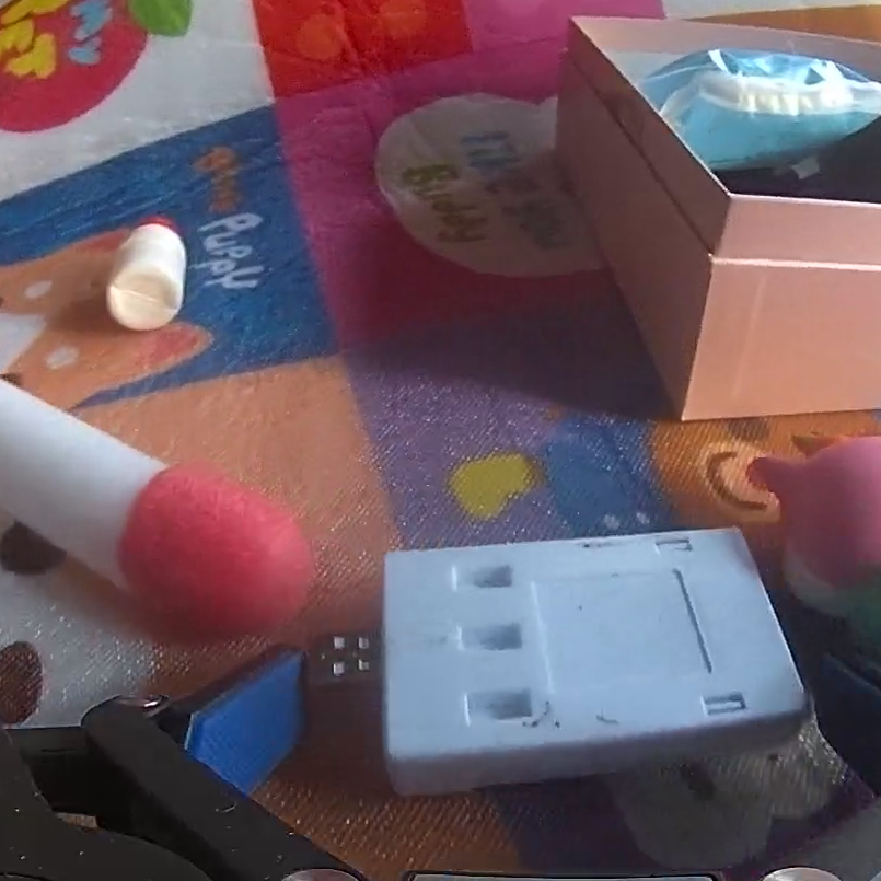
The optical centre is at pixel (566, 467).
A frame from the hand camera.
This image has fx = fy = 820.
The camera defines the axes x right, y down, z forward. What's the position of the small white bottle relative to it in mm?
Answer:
(-131, -57, 234)
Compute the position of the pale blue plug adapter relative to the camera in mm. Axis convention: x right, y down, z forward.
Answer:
(5, 34, 134)
